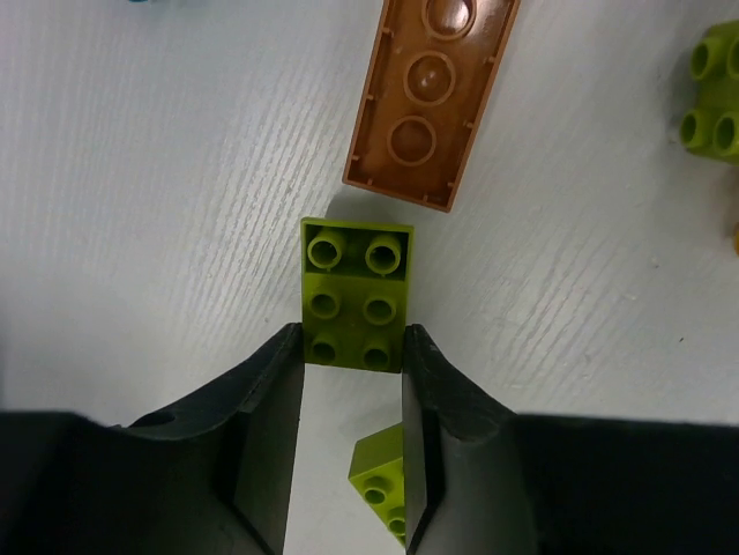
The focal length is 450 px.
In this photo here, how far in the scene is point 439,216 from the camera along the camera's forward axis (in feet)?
0.448

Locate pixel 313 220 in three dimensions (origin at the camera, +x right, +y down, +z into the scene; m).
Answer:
(-0.014, -0.018, 0.125)

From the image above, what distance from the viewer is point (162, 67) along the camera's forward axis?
13.0 cm

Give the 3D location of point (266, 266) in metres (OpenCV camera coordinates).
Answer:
(-0.033, -0.006, 0.151)

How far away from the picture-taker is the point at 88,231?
0.511 ft

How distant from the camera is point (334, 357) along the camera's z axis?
0.456ft

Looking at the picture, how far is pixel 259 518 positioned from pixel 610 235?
119mm

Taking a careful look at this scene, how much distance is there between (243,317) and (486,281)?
85 millimetres

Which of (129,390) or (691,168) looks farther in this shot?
(129,390)

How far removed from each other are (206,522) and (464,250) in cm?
10.2

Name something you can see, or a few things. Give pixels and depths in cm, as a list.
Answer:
- lime green brick (356, 289): 13.0 cm
- brown brick (430, 98): 11.7 cm

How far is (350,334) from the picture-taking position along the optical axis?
0.136 m

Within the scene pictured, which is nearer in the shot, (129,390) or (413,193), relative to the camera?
(413,193)

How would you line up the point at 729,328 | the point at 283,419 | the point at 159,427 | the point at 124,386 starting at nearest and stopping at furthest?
the point at 159,427, the point at 283,419, the point at 729,328, the point at 124,386

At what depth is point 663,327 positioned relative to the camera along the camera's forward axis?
0.140 m

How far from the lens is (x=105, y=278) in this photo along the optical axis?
0.162 m

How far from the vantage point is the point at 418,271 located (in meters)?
0.144

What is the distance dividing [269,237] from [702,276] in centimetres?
13.3
